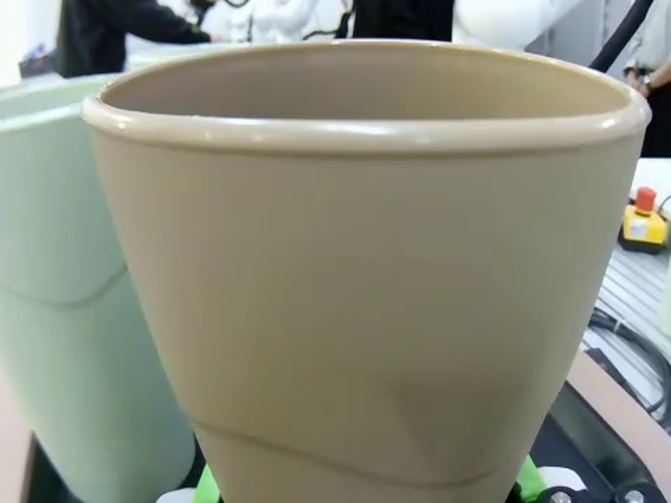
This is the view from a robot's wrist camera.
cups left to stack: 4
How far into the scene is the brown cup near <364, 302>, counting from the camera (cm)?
5.3 cm
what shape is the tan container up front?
it's a rounded cup shape that's wide at the top and tapers toward the bottom.
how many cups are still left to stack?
4 cups
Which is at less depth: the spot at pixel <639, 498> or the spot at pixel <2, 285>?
the spot at pixel <639, 498>
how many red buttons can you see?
just one
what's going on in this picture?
a tan cup fills most of the view with a pale green one beside it, and there are people, cables and a yellow box with a red button in the background.
